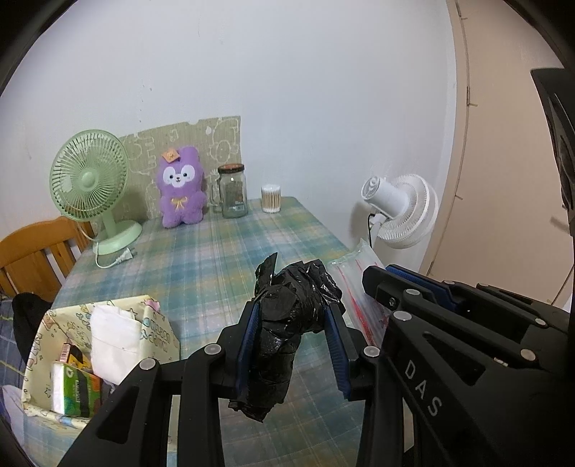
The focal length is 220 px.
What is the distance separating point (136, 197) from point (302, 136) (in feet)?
1.844

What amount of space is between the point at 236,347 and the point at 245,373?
11mm

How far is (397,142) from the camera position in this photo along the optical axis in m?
0.766

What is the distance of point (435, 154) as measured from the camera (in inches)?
33.83

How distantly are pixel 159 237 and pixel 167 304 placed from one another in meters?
0.258

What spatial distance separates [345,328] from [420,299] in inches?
1.39

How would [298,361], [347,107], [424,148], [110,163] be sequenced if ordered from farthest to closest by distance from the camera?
1. [424,148]
2. [347,107]
3. [110,163]
4. [298,361]

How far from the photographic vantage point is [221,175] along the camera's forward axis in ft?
1.752

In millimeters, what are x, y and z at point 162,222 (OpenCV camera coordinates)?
(-378, -85, 576)

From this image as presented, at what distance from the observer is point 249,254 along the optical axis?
44.5 centimetres

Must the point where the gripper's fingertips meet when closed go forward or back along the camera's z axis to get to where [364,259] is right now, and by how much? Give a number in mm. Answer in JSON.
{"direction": "forward", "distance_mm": 20}

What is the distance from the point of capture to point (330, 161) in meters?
0.725

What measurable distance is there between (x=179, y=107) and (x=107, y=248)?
43.4 cm

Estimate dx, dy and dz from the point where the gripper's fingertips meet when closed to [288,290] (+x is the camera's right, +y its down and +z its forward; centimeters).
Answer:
(0.0, -1.4, -1.7)

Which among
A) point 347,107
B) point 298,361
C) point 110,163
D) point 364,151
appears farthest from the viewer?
point 364,151

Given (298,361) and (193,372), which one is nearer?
(193,372)

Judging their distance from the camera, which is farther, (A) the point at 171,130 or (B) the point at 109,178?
(A) the point at 171,130

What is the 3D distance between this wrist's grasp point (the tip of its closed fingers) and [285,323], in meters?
0.031

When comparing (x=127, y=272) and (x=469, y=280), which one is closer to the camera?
(x=127, y=272)

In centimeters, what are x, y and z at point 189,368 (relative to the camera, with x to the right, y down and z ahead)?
(-3.5, 4.0, 6.3)

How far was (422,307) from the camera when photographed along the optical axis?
0.074m

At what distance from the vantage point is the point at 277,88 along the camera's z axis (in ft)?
1.746

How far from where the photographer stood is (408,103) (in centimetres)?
67.4

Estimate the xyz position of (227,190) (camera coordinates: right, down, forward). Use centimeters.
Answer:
(-16.2, -15.7, 54.5)

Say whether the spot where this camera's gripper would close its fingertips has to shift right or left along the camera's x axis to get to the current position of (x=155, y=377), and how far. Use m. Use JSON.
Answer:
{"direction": "left", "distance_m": 0.046}

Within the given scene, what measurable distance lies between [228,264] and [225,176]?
251mm

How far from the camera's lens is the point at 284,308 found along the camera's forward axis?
0.105m
